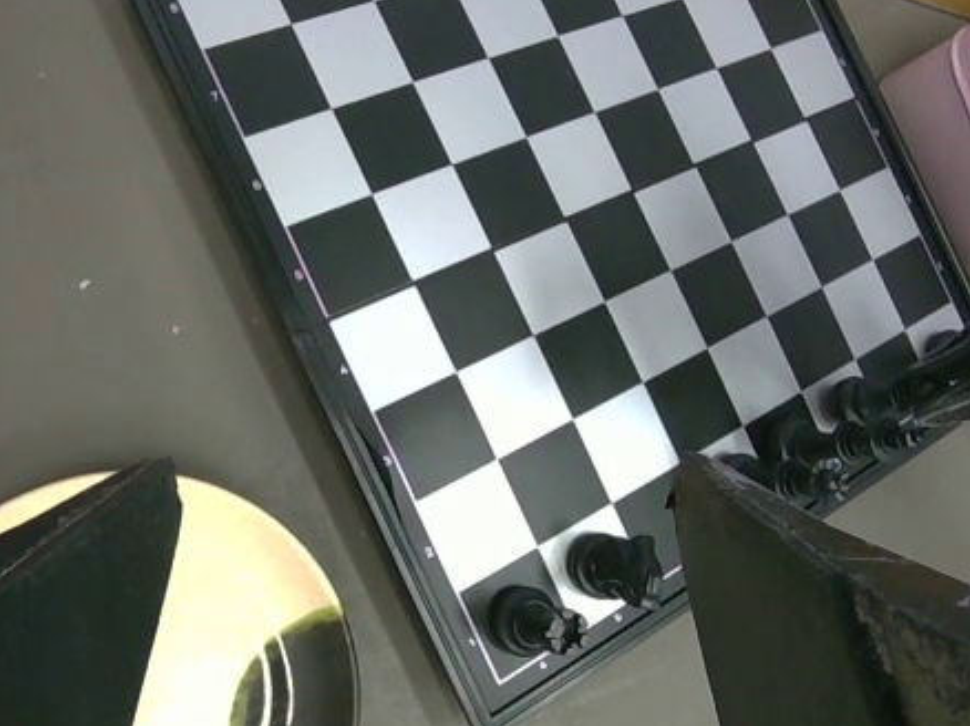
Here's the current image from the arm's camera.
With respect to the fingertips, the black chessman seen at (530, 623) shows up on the right side of the frame.
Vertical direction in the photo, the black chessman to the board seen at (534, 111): up.
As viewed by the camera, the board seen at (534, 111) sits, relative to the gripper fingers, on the right.
